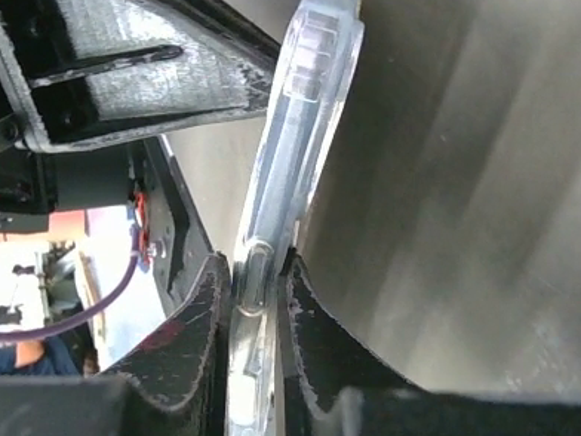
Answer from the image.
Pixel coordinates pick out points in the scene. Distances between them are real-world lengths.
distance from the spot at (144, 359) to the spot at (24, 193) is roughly 12.0 inches
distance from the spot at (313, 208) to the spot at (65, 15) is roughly 4.0 inches
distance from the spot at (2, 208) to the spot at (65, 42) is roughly 8.0 inches
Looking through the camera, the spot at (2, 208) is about 13.6 inches away.
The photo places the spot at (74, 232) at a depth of 31.6 inches.
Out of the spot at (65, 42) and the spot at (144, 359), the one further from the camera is the spot at (65, 42).
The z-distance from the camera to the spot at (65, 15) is 6.8 inches.
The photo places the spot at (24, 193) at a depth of 13.8 inches.
